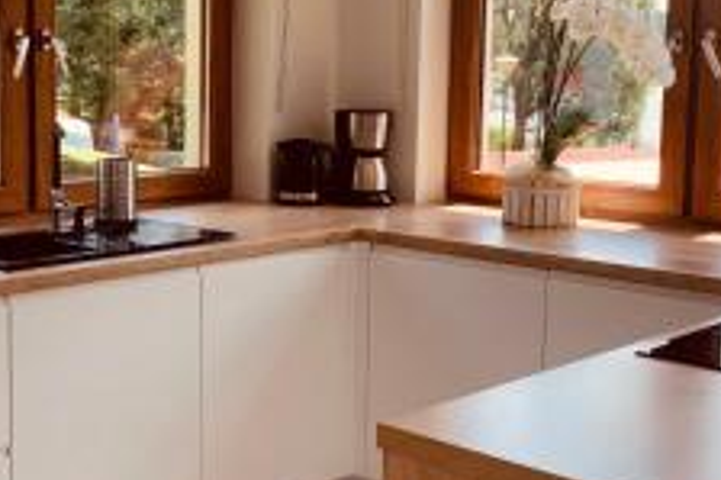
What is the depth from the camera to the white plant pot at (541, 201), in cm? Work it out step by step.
Edge pixels: (501, 197), (580, 197)
Actual size across the view: about 21.1 cm
Apparent size = 580 - 501 = 79 px
Focal length: about 1210 px
Distance from the camera = focal length * actual size / apparent size = 1210 * 21.1 / 79 = 323.2 cm
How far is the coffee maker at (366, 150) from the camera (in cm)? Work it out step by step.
Edge pixels: (360, 107), (363, 205)
Actual size across the view: about 30.3 cm
Apparent size = sqrt((363 - 360)^2 + (205 - 107)^2) = 98 px
Distance from the camera = focal length * actual size / apparent size = 1210 * 30.3 / 98 = 374.1 cm
